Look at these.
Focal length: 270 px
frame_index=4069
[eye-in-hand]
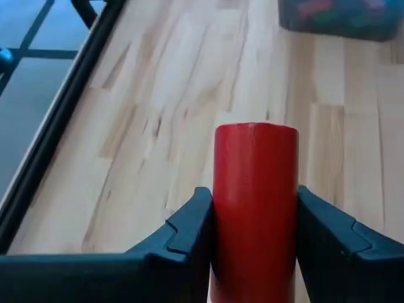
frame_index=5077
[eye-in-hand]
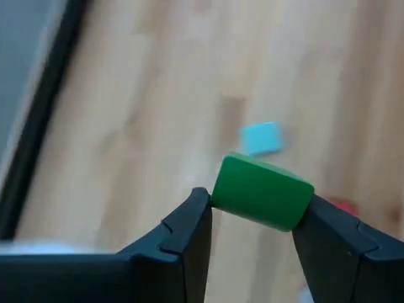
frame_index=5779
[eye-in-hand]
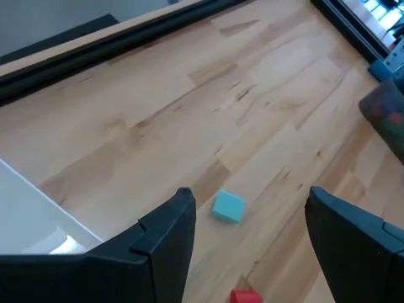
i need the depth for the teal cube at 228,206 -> ~33.1 cm
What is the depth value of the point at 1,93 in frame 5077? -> ~36.3 cm
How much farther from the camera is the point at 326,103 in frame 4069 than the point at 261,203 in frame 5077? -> 28.2 cm
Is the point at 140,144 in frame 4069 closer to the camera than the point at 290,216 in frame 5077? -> No
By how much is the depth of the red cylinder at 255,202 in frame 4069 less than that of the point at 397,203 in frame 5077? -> 16.9 cm
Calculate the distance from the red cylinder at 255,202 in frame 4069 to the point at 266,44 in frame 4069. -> ~41.0 cm
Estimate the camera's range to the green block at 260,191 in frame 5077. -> ~8.5 cm
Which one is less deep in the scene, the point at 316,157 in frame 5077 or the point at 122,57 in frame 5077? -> The point at 316,157 in frame 5077
